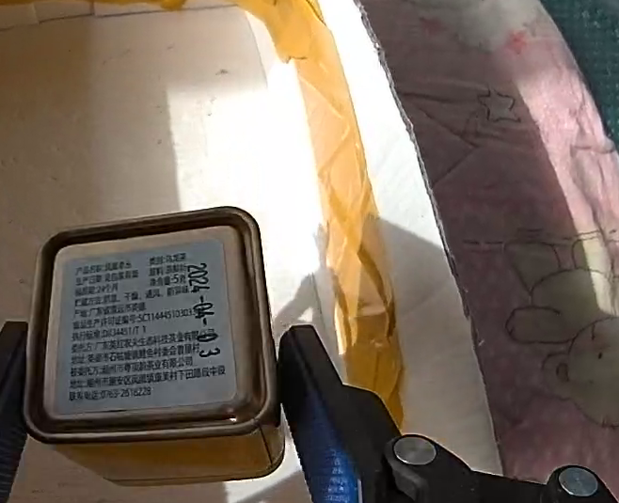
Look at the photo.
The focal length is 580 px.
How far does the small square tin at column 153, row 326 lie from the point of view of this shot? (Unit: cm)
About 10.2 centimeters
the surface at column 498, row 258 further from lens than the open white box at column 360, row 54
Yes
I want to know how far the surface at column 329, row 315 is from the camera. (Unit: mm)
About 263 millimeters
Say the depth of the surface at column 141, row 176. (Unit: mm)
About 273 millimeters
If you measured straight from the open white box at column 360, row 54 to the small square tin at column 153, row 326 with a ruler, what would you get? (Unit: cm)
About 12.1 centimeters
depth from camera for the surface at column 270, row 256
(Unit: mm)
About 273 millimeters
